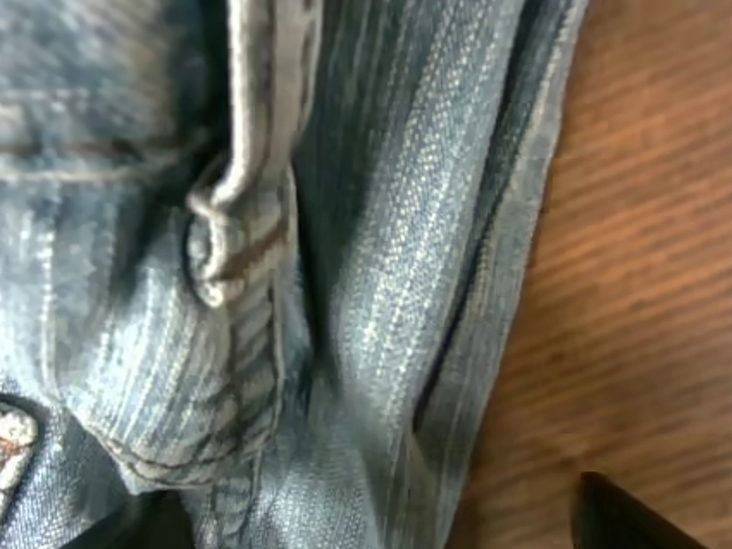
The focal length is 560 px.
Query: For this frame, decide whether the end effector is aligned with the denim seen at 338,286 to within 2 cm.
Result: No
Query: Tell me how far into the scene the denim seen at 338,286 sits, measured from the camera. Use centimeters. Leave out the unit.
Result: 8.1
